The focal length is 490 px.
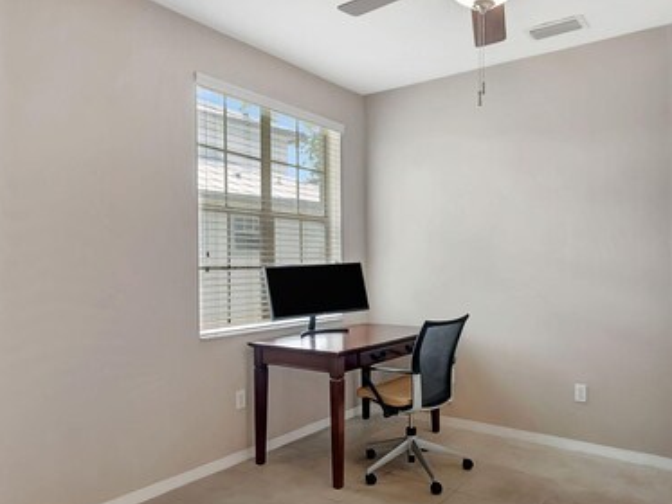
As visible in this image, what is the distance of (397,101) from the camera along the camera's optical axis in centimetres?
402

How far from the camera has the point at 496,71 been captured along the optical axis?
346 cm

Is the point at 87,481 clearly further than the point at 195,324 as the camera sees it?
No

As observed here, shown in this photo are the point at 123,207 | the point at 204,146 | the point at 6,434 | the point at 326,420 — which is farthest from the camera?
the point at 326,420

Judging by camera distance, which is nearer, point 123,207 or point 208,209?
point 123,207

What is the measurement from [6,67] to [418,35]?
2.10m

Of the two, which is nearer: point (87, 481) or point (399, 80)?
point (87, 481)

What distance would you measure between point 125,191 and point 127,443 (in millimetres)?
1280

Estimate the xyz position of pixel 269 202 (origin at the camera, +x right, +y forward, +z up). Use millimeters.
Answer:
(-442, 3504, 340)

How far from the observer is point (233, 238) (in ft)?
10.7

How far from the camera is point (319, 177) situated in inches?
155

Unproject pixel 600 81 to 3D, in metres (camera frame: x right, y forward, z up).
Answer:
(1.70, 3.02, 1.09)

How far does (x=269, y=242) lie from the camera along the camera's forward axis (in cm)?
351

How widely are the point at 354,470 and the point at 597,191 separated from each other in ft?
7.57

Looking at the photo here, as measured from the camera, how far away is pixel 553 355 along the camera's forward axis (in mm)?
3160

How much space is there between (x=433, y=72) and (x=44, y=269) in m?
2.79

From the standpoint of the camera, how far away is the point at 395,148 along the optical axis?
4021 mm

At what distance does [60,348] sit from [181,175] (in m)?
1.09

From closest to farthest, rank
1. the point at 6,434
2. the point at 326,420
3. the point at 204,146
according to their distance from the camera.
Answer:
1. the point at 6,434
2. the point at 204,146
3. the point at 326,420

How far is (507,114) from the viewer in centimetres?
341

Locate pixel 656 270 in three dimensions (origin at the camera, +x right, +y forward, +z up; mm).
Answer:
(1944, 2789, -114)

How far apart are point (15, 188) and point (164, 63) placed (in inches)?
41.3

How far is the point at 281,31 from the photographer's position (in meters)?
3.06
